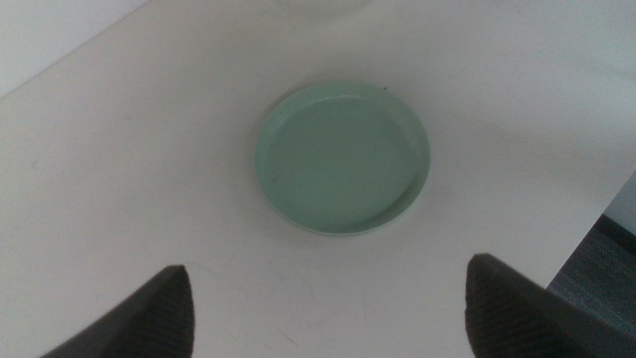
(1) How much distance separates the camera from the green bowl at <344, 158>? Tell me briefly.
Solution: The depth is 50.6 cm.
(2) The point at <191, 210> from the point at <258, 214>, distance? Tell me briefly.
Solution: Just about 7.5 cm.
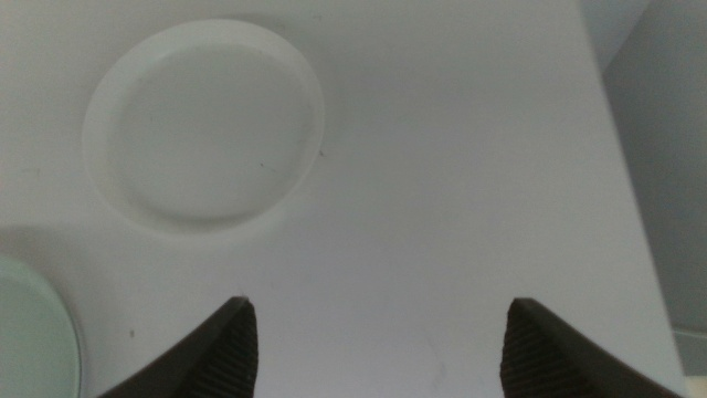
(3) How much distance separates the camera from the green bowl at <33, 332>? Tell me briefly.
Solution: The depth is 36.3 cm.
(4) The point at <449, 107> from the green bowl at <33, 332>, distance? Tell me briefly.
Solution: Just about 35.2 cm.
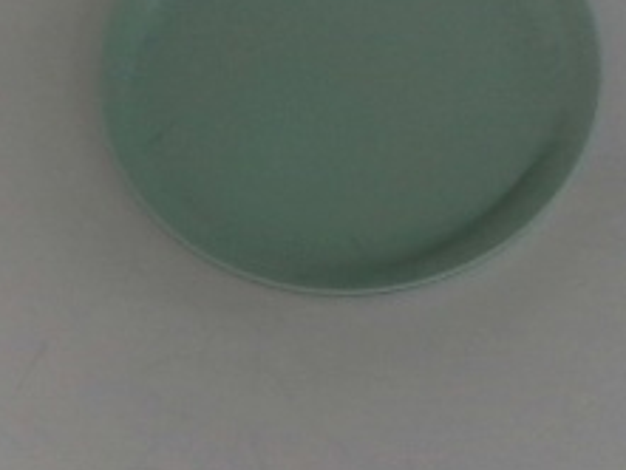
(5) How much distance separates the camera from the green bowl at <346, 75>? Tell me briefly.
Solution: The depth is 50.2 cm.
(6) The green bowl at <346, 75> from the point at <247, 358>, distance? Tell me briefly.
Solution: Just about 12.1 cm.
